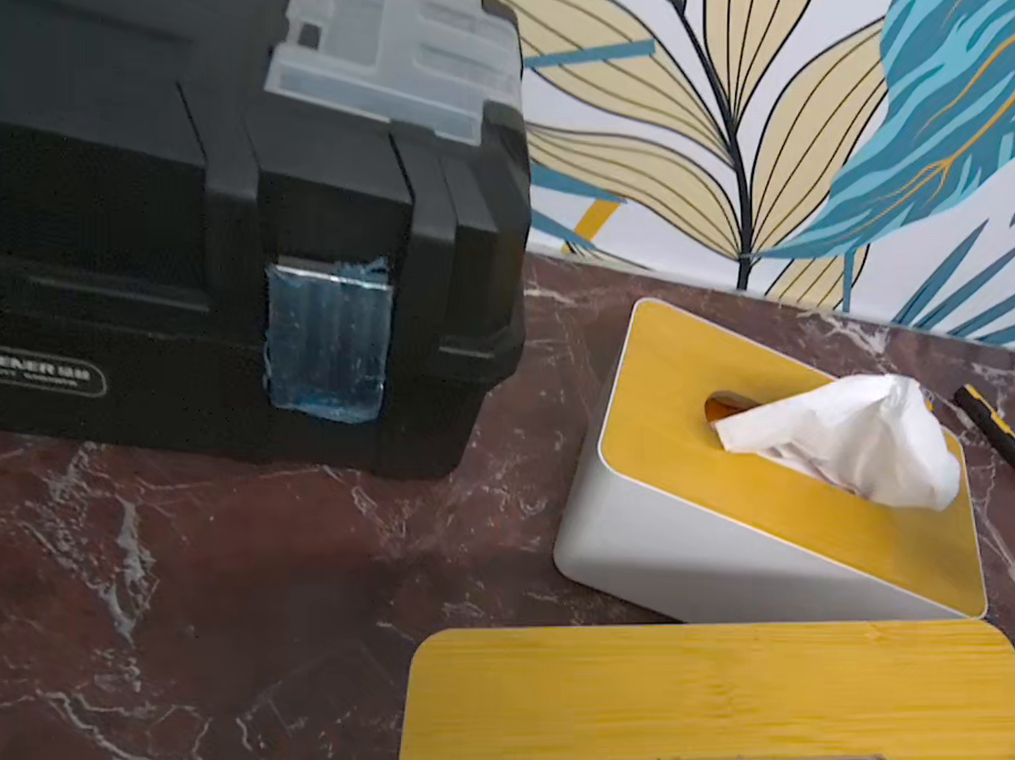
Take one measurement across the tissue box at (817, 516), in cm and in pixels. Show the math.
Physical size ≈ 21.0 cm
Opposite edges: (595, 432), (981, 578)
Apparent size = √((981 - 595)² + (578 - 432)²) = 413 px
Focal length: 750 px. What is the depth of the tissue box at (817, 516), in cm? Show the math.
Distance from the camera = focal length · physical size / apparent size = 750 · 21.0 / 413 = 38.1 cm
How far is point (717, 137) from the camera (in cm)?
55.8
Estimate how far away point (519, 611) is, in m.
0.39
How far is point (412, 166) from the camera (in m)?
0.28
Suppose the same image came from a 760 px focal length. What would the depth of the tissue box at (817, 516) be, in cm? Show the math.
Distance from the camera = focal length · physical size / apparent size = 760 · 21.0 / 413 = 38.6 cm
